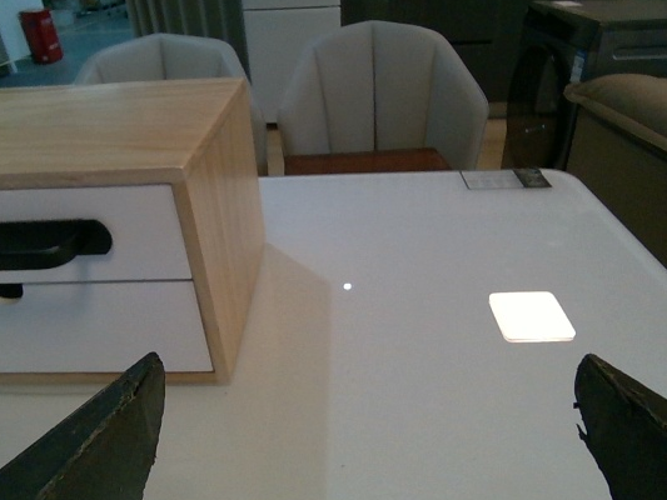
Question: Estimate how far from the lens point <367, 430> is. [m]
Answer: 0.42 m.

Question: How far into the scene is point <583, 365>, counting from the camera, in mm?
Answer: 98 mm.

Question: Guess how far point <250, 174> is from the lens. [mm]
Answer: 586 mm.

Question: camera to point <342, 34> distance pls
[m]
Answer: 1.22 m.

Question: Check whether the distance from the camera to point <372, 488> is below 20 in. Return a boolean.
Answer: True

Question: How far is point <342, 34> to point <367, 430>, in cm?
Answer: 105 cm.

